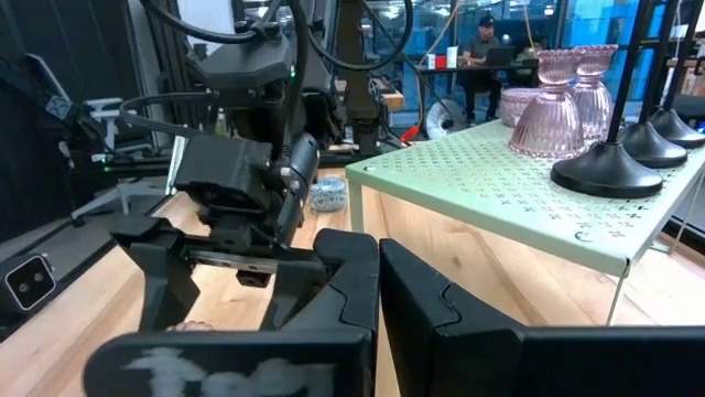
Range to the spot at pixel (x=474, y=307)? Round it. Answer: Around 7 centimeters.
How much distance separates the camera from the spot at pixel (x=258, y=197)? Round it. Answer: Roughly 22 centimeters.
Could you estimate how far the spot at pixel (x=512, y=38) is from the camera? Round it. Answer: Estimated at 353 centimeters.
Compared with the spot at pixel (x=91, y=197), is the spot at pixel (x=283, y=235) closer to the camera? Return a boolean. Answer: true
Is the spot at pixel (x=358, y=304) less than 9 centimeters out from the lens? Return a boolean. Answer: true
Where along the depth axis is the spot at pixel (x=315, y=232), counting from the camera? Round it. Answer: It's 50 centimeters away.
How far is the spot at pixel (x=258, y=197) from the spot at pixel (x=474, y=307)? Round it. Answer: roughly 18 centimeters
